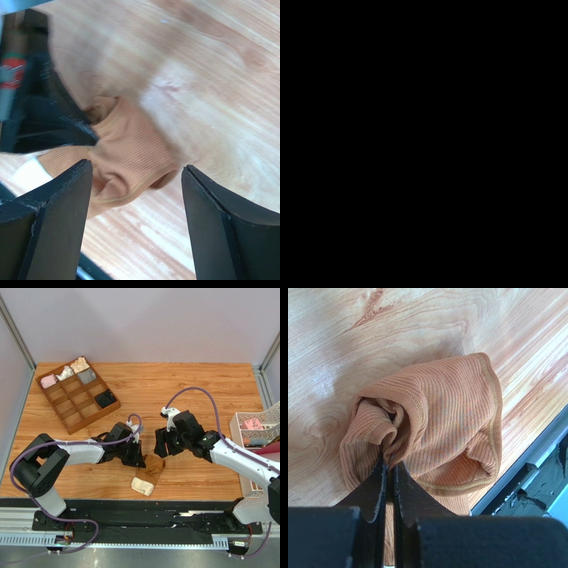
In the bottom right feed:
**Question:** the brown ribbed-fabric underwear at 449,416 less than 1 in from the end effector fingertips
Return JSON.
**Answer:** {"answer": false}

